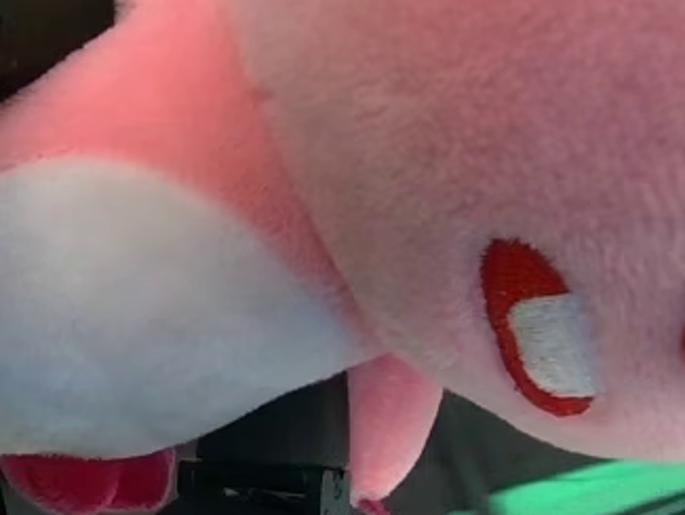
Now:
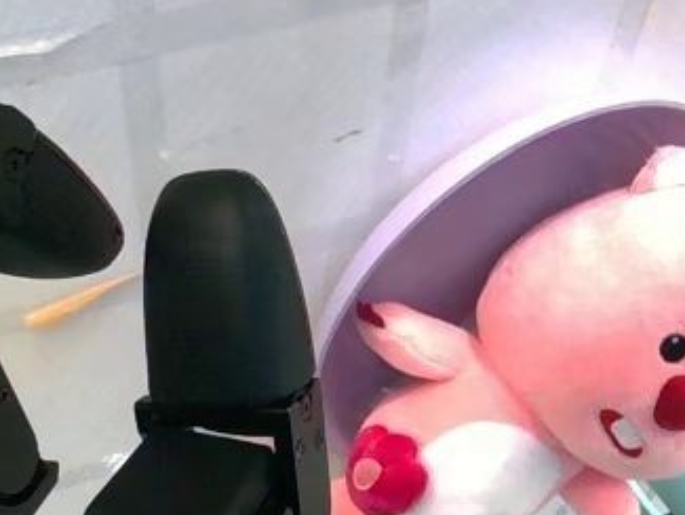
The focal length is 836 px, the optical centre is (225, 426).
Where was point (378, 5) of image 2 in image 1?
out of view
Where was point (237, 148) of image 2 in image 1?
out of view
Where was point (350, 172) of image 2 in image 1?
out of view
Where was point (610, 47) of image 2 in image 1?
out of view
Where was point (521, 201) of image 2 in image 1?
out of view
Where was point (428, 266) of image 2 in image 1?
out of view
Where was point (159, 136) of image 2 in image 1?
out of view
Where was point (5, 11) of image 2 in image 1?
out of view
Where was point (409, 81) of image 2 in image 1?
out of view
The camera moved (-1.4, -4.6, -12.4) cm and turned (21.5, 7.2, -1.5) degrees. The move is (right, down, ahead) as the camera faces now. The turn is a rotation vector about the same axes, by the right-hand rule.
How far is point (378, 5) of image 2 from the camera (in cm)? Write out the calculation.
Match in image 1: out of view, so can't triangulate
Estimated depth ≈ 24.3 cm
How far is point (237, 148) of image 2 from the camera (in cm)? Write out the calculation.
Match in image 1: out of view, so can't triangulate
Estimated depth ≈ 26.2 cm
